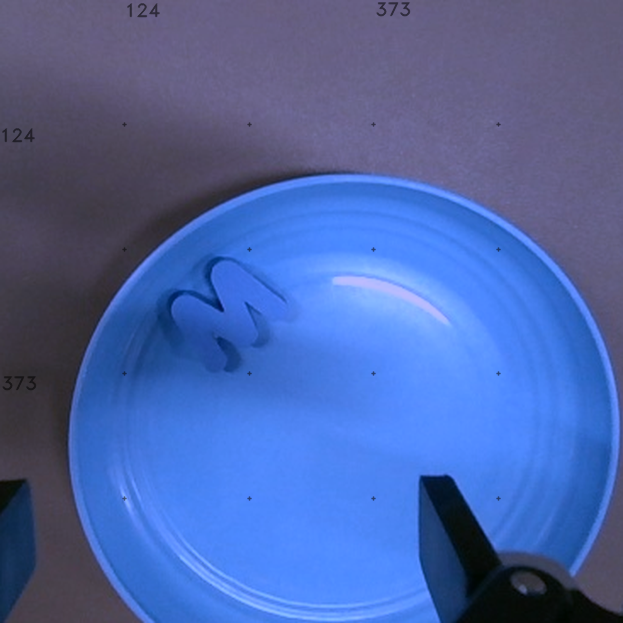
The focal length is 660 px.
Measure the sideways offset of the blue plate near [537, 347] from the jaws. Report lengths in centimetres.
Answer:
right: 11.2
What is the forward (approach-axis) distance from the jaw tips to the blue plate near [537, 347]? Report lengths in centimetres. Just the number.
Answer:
8.3
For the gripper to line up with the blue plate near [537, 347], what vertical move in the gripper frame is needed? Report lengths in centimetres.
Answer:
up: 1.3
